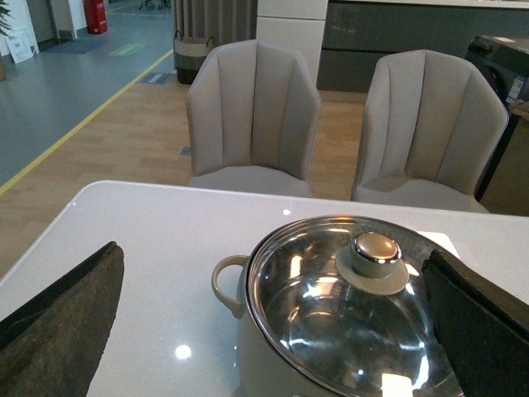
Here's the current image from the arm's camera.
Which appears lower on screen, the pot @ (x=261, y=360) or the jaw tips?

In the picture, the pot @ (x=261, y=360) appears lower than the jaw tips.

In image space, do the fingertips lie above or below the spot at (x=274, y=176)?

The fingertips appear below the spot at (x=274, y=176) in the picture.

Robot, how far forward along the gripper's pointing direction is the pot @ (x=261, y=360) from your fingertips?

Around 13.5 centimetres to go.

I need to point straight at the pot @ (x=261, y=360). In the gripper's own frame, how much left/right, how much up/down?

Go 1.3 centimetres to the right and 24.5 centimetres down.

